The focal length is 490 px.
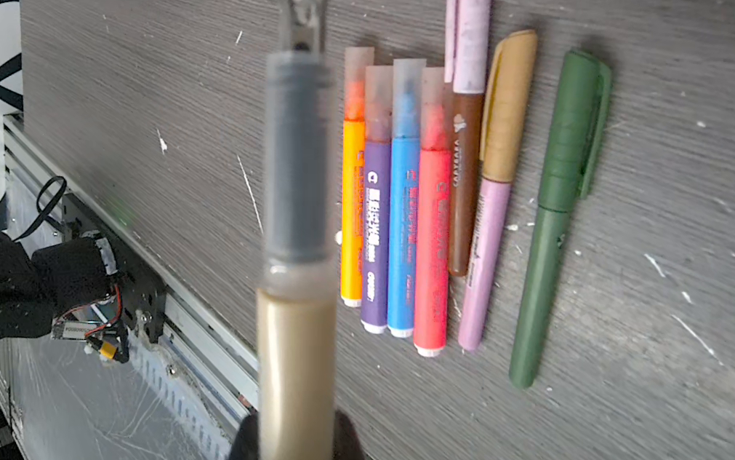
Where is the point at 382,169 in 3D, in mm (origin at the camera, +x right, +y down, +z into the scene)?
(6, -29, 247)

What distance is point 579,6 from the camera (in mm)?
193

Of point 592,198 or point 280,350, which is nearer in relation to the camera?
point 280,350

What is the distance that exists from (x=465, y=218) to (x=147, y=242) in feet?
1.039

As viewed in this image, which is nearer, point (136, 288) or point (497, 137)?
point (497, 137)

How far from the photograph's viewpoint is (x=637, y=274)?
0.684 feet

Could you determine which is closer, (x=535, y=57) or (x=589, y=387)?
(x=535, y=57)

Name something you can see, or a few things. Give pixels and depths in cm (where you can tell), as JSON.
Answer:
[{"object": "tan pen", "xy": [297, 381]}, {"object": "green pen", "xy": [560, 216], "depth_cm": 20.9}]

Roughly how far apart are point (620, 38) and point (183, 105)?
289mm

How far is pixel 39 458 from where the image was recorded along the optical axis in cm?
77.7

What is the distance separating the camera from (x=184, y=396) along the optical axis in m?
0.436

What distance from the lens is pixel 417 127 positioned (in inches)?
9.19

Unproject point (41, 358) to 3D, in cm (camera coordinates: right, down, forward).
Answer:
(-47.2, 17.3, 67.6)

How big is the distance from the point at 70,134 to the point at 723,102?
0.543m

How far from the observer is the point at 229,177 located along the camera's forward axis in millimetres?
341

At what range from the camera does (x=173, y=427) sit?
462 millimetres

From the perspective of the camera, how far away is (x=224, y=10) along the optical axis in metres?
0.305

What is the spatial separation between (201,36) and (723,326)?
31.5 cm
